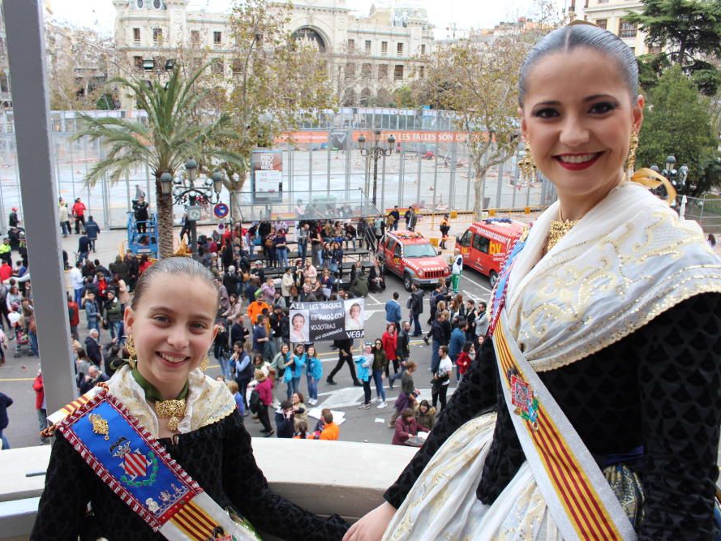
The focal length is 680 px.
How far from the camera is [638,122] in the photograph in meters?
1.76

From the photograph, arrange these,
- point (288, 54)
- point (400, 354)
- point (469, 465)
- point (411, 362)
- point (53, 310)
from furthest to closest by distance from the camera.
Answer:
point (288, 54), point (400, 354), point (411, 362), point (53, 310), point (469, 465)

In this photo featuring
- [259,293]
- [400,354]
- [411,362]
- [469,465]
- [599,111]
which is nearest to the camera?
[599,111]

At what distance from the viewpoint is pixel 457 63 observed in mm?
23383

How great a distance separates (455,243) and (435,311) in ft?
34.2

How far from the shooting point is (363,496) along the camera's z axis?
8.77ft

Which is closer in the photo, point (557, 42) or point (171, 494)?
point (557, 42)

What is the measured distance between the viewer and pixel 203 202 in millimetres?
17745

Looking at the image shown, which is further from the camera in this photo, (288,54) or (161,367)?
(288,54)

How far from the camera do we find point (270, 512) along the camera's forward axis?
2.54 metres

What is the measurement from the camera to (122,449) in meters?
2.21

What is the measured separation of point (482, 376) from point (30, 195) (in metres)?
1.87

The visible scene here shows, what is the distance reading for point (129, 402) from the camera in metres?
2.29

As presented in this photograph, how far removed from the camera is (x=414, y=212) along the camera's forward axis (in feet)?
86.1

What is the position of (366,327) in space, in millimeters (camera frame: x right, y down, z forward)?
(130, 1290, 15500)

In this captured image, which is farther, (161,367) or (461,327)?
(461,327)

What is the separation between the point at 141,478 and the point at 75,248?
2154 centimetres

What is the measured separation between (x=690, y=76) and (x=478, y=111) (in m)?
14.5

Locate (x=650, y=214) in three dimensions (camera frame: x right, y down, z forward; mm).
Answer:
(678, -131, 1580)

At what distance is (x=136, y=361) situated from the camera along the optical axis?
2.34 meters

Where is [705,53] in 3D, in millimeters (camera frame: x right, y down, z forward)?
(16864, -10634, 33088)

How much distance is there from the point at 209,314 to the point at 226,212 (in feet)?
56.7

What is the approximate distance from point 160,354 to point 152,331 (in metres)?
0.09
